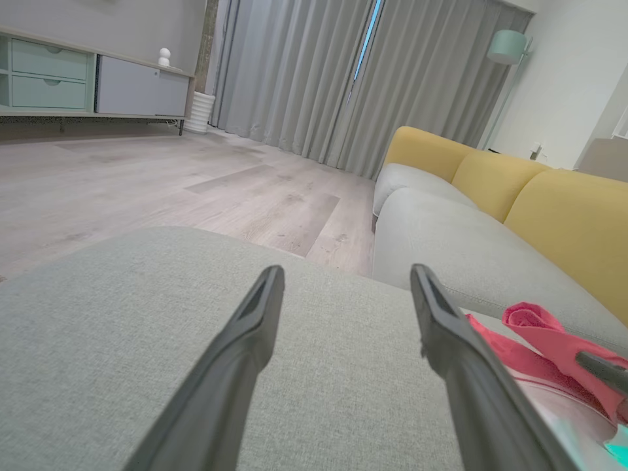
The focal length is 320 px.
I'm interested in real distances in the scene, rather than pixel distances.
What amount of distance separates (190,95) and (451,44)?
2.533m

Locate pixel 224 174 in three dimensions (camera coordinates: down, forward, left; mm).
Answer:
(-390, 2121, 570)

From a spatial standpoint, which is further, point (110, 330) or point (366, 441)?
point (110, 330)

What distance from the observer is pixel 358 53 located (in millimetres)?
3325

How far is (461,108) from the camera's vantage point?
3286mm

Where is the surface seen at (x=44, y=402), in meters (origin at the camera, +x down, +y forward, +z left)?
(0.096, 0.187, 0.156)

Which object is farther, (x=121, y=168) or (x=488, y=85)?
(x=488, y=85)

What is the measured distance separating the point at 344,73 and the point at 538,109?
76.58 inches

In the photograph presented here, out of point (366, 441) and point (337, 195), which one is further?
point (337, 195)

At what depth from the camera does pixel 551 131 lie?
1.924m

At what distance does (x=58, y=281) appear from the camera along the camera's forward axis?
29.8cm

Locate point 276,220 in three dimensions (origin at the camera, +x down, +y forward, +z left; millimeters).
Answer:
(-76, 1625, 185)

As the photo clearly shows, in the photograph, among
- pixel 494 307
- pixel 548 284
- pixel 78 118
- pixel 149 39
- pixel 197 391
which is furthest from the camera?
pixel 149 39

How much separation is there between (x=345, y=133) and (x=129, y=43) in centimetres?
205.2

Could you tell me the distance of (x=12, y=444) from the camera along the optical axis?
16.2cm

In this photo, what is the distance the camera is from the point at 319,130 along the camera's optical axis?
11.876ft

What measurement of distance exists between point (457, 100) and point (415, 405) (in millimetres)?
3692

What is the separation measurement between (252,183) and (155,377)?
1.970 metres

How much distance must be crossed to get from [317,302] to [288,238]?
1.111 m

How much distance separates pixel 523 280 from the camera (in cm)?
67.3

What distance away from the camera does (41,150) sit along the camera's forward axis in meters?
1.606

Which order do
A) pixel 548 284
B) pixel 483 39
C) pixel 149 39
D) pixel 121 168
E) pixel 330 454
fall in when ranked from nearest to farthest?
1. pixel 330 454
2. pixel 548 284
3. pixel 121 168
4. pixel 149 39
5. pixel 483 39

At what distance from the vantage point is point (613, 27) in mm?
1600
